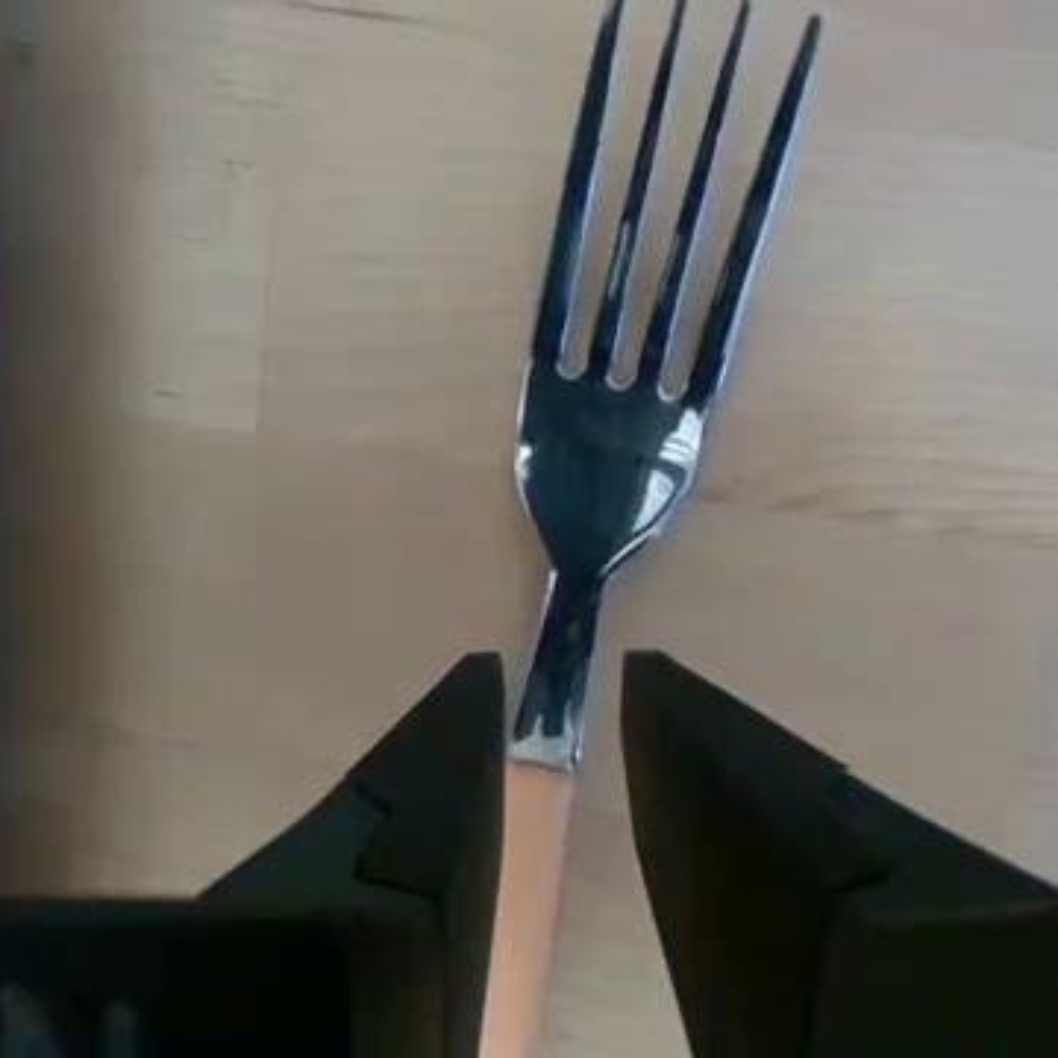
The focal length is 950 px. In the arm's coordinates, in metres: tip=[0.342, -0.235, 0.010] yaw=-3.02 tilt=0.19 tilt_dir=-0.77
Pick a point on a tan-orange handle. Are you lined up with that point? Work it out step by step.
Tan-orange handle: pixel (530, 889)
Going straight down, the gripper lands at: (583, 663)
Error right in the image ≈ -0.007 m
Error up in the image ≈ -0.031 m
Image right, in the arm's axes = (cos(yaw), sin(yaw)) = (cos(-3.02), sin(-3.02)) = (-0.993, -0.121)
Image up, in the arm's axes = (-sin(yaw), cos(yaw)) = (0.121, -0.993)
Move = error right × image right + error up × image up = -0.007 × (-0.993, -0.121) + (-0.031) × (0.121, -0.993) = (0.003, 0.032) m
New position = tip + move = (0.342, -0.235) + (0.003, 0.032) = (0.345, -0.203) m
Length of the move = √(0.003² + 0.032²) = 0.032 m
Lined up (within 0.02 m)? 0.032 ≥ 0.02, so no
